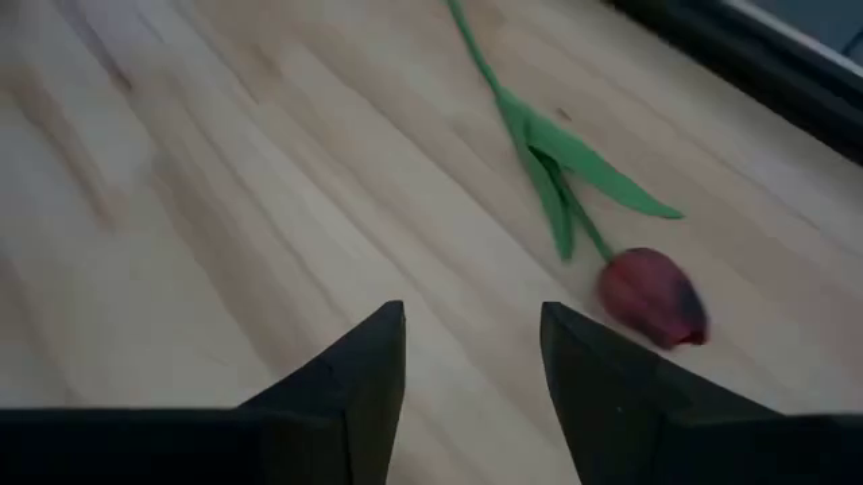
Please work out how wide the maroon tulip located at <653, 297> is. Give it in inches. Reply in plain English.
To fit around the maroon tulip located at <653, 297>, the fingers should spread 1.2 inches.
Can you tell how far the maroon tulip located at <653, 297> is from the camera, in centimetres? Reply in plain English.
Seen from the camera, the maroon tulip located at <653, 297> lies at a depth of 18.0 centimetres.
